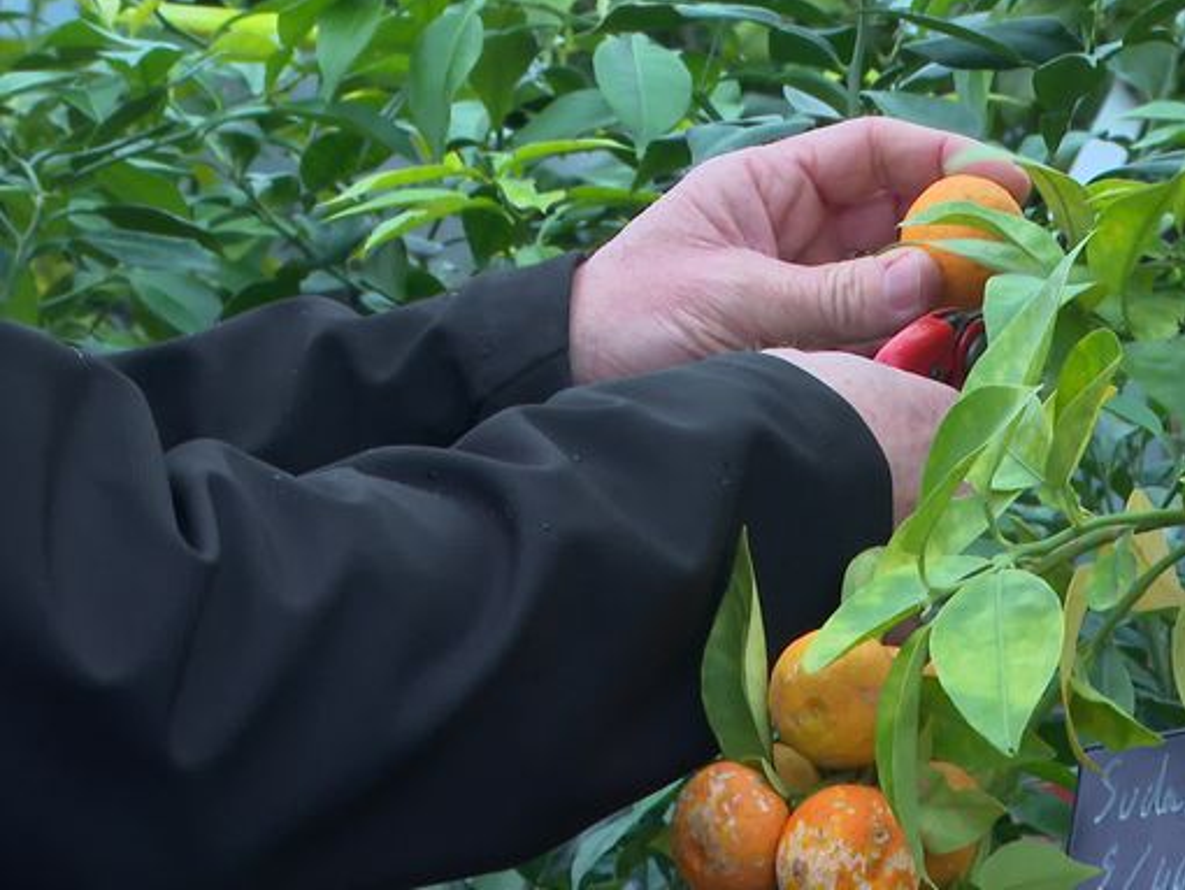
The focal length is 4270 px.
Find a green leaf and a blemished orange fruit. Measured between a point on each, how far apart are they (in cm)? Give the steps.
Green leaf: at (902, 740), depth ≈ 114.8 cm
Blemished orange fruit: at (951, 263), depth ≈ 135.5 cm
Gap across the image ≈ 13.8 cm
Depth gap = 135.5 - 114.8 = 20.7 cm
Distance = √(gap across the image² + depth gap²) = √(13.8² + 20.7²) = 24.9 cm
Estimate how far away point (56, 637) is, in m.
1.20
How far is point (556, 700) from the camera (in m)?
1.26
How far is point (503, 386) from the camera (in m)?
1.50
